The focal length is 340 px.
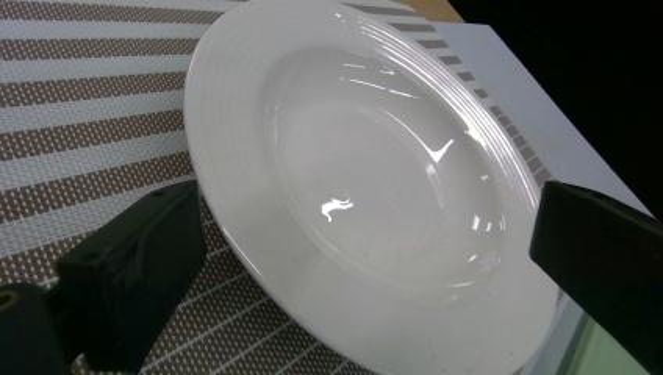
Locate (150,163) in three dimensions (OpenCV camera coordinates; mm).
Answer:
(-75, -10, 140)

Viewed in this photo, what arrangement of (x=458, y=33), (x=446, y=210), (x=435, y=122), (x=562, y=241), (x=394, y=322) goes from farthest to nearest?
(x=458, y=33)
(x=435, y=122)
(x=446, y=210)
(x=394, y=322)
(x=562, y=241)

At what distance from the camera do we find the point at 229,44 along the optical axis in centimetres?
14.9

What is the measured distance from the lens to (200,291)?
0.125 metres

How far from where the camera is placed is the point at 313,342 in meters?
0.136

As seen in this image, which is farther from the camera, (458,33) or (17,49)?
(458,33)

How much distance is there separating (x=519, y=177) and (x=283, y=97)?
159mm

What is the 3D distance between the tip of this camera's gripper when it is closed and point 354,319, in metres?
0.043

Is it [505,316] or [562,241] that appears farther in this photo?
[505,316]

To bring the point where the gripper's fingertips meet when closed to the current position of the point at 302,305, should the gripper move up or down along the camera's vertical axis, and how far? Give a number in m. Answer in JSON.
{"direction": "down", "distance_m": 0.034}

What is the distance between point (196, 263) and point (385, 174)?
0.134 meters

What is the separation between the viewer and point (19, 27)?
14.3cm

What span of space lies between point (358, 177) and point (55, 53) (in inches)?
5.89

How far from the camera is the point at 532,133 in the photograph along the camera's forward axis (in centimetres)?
35.8

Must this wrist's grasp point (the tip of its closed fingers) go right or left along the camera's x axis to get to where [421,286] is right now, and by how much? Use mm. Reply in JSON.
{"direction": "right", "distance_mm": 32}

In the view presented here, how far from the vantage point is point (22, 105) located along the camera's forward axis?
0.128 meters

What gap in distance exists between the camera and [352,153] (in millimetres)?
195

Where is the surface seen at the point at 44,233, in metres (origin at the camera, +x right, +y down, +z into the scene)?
(-0.095, 0.015, 0.111)

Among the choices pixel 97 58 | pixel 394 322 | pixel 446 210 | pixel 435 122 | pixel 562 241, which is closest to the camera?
pixel 562 241

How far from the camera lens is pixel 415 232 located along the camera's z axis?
0.612 feet

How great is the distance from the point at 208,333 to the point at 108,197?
0.063 m

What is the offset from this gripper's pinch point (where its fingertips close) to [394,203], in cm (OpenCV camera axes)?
(2.6, 0.7, 8.0)

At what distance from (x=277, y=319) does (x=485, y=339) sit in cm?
8.6

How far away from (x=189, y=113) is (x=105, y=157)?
4.5 centimetres

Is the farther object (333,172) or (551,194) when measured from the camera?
(333,172)

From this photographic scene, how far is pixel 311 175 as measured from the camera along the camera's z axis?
17.0 cm

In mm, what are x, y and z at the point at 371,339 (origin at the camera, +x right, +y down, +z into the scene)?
(13, 50, 112)
